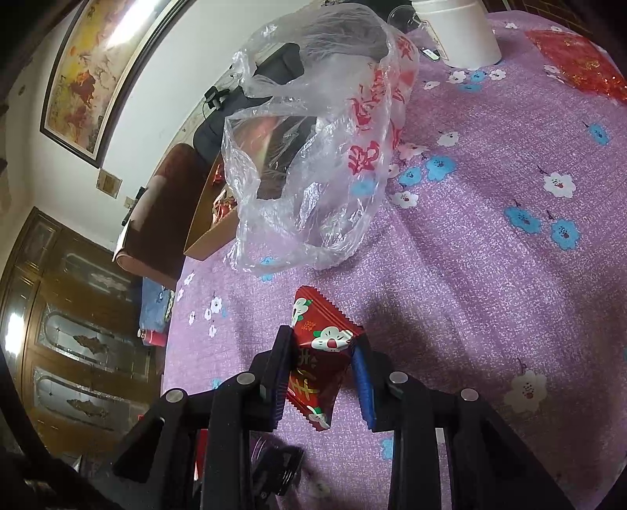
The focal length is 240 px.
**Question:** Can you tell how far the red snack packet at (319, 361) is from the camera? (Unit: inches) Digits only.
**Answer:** 4.2

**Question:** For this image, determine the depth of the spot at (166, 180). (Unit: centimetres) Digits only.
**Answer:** 121.7

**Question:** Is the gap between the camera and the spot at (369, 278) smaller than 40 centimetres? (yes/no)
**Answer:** yes

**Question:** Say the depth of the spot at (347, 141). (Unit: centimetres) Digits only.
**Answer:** 16.8

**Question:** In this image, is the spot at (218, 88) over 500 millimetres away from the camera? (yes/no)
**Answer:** yes

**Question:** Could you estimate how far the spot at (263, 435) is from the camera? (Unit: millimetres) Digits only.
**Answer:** 162

